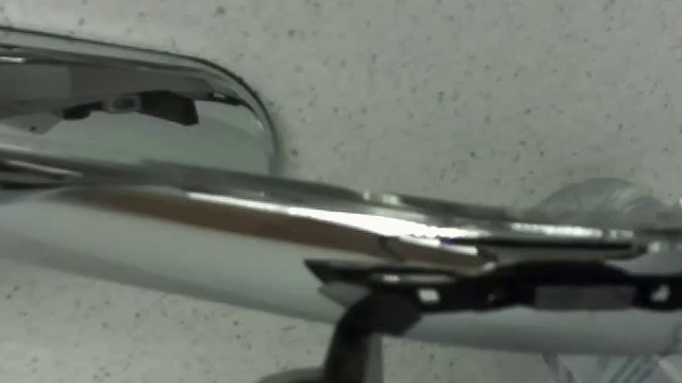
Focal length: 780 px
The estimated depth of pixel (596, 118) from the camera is twenty-seven centimetres.
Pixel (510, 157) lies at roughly twenty-seven centimetres from the camera.
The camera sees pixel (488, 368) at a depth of thirty centimetres.
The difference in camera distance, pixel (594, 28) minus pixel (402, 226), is twelve centimetres.
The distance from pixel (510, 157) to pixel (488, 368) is nine centimetres.
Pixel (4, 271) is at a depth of twenty-four centimetres.
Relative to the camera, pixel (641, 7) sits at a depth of twenty-six centimetres.
